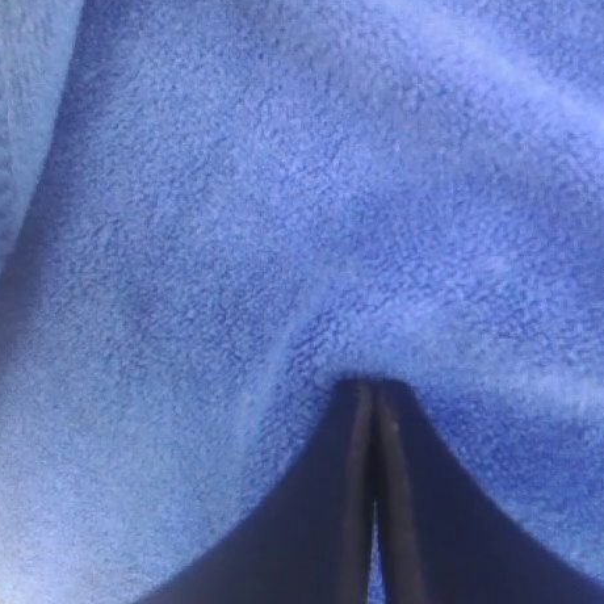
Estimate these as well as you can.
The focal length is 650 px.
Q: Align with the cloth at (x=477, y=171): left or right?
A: Right
